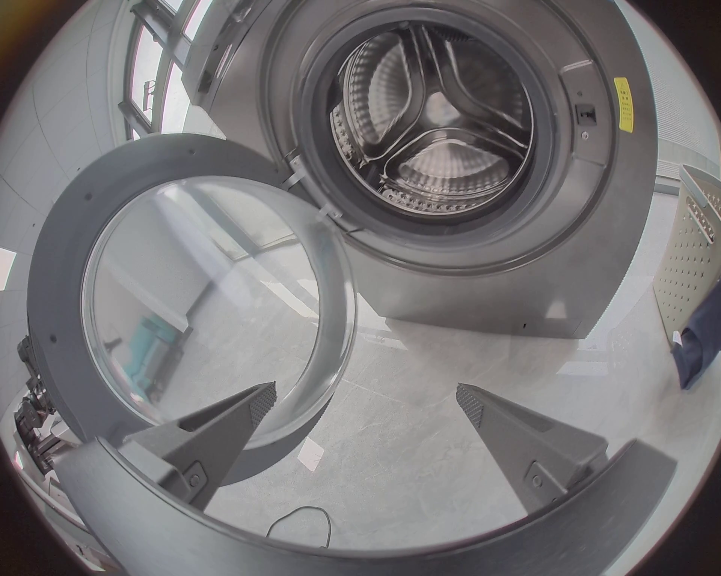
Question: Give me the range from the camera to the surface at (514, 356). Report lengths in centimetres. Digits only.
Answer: 37.8

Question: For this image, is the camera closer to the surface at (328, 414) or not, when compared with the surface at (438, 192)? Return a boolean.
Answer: False

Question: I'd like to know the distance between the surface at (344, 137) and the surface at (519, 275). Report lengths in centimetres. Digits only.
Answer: 51.5

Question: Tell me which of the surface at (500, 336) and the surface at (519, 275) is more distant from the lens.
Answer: surface at (500, 336)

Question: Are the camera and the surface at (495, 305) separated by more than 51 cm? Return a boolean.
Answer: False

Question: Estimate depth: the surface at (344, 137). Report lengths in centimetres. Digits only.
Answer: 43.9

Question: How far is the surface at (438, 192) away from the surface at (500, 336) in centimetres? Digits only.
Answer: 39.8

